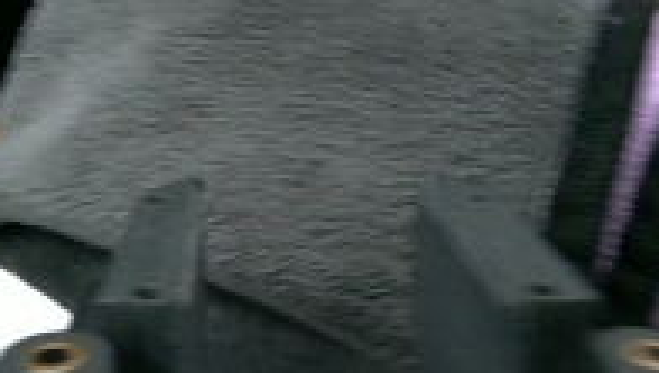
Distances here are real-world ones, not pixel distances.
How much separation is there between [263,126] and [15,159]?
6.5 centimetres

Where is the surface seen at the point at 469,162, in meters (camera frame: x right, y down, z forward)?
(0.026, -0.004, 0.142)

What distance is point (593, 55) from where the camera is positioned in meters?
0.141

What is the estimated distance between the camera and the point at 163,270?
0.255ft

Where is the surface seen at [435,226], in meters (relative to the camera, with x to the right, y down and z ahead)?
(0.013, 0.005, 0.093)

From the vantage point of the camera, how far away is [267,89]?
16.2 cm

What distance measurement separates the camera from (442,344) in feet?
0.299

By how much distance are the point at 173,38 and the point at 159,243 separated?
101 mm

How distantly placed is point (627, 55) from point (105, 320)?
10.8 centimetres

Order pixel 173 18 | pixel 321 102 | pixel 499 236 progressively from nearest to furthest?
pixel 499 236, pixel 321 102, pixel 173 18

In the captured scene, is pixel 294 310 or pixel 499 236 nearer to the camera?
pixel 499 236

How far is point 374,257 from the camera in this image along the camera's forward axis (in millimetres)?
135

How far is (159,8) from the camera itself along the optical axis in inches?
7.11

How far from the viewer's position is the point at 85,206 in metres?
0.159

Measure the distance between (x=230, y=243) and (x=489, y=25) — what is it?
0.224 ft

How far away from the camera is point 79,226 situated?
15.7cm

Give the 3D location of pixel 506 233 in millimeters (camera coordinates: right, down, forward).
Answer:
(20, 6, 88)

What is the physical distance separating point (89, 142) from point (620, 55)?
0.113m

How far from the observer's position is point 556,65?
143mm

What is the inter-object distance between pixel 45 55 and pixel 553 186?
0.132 m

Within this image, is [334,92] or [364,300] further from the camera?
[334,92]

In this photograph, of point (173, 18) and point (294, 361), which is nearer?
point (294, 361)

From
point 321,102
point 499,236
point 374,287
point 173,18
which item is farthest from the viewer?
point 173,18
